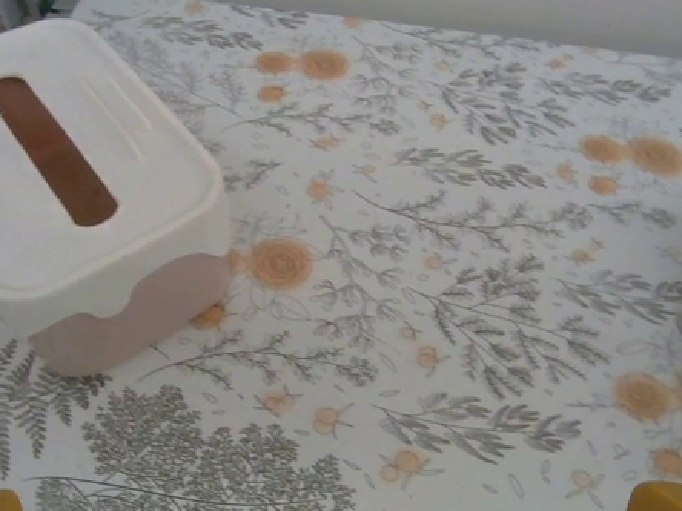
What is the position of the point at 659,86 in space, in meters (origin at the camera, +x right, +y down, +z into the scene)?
(0.259, -0.137, 0.512)

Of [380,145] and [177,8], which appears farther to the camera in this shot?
[177,8]

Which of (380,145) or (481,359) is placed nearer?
(481,359)

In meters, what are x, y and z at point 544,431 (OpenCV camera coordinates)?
(0.109, 0.095, 0.324)

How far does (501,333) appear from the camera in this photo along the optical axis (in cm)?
36.0

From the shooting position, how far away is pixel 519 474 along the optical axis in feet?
1.014

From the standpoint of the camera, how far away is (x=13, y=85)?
13.41 inches

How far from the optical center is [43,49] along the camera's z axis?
0.352 m

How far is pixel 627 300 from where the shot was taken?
38.1 cm

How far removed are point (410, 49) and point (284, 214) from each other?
8.24 inches

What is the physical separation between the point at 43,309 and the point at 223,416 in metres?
0.109

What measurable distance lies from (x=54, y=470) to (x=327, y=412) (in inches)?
5.64

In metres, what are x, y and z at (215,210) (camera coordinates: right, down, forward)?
(-0.061, -0.021, 0.292)

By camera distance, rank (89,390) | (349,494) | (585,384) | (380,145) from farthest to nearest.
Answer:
(380,145) → (585,384) → (89,390) → (349,494)

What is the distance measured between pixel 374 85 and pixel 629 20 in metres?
0.247

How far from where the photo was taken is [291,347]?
34.5cm

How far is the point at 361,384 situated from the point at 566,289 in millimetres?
146

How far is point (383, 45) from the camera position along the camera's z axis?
52.2cm

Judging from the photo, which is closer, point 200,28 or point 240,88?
point 240,88

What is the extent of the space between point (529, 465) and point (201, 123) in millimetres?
321

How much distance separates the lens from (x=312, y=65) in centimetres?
50.0

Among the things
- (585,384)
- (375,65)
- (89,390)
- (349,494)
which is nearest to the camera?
(349,494)

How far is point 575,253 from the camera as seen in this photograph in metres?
0.400
